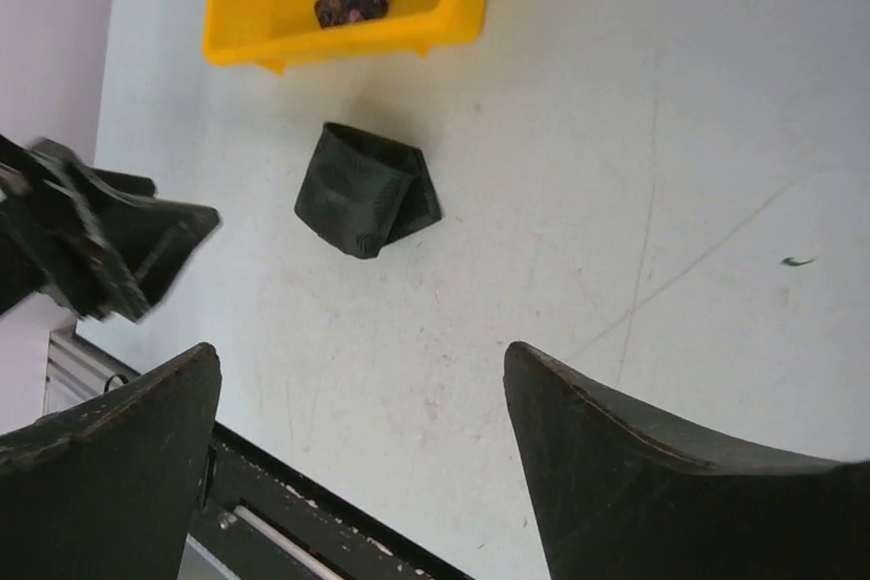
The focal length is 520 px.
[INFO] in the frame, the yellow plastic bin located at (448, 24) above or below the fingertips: Above.
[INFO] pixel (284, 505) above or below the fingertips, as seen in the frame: Below.
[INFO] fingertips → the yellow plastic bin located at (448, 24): 24.3 centimeters.
